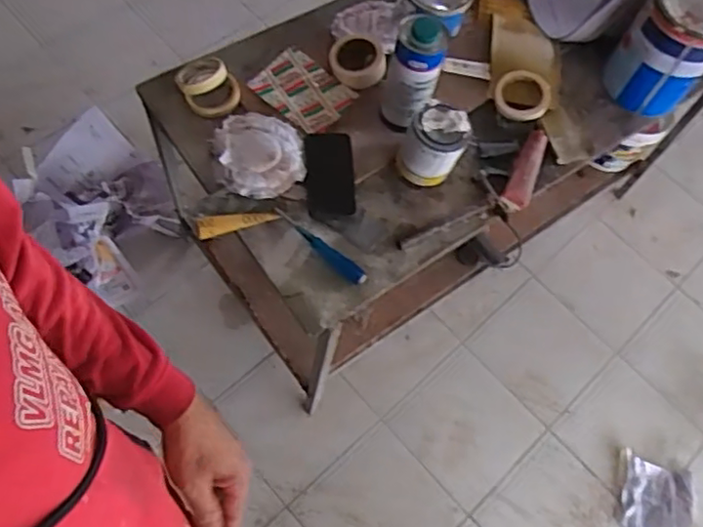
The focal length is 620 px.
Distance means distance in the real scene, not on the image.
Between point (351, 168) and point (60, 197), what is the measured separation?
89.2cm

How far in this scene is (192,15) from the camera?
6.808 ft

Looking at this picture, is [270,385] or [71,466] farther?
[270,385]

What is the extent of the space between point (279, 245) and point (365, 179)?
0.20 m

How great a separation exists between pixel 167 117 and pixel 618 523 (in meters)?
1.36

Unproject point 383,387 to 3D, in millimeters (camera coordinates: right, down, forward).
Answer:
(79, 311, 1560)

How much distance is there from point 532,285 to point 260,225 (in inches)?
38.41

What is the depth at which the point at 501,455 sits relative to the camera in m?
1.54

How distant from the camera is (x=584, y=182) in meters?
1.71

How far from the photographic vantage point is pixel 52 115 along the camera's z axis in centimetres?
178.2

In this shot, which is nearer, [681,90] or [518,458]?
[681,90]

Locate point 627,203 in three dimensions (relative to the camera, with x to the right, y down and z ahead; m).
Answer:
(0.827, -0.180, 1.869)

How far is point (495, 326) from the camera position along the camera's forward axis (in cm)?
166.9

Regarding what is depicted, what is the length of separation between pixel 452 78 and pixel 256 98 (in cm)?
39.2

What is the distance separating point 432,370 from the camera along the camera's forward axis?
1.60 meters

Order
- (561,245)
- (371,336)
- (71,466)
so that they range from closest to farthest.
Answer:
(71,466) < (371,336) < (561,245)

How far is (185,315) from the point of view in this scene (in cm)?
160.5

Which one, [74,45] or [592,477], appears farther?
[74,45]

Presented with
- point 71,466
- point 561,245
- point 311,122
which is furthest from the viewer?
point 561,245

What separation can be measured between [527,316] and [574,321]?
13.1cm

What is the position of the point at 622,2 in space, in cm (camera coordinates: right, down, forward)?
(50.3, -48.5, 115.7)

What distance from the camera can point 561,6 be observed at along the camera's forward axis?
1277 mm

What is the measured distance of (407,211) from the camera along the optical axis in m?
1.09
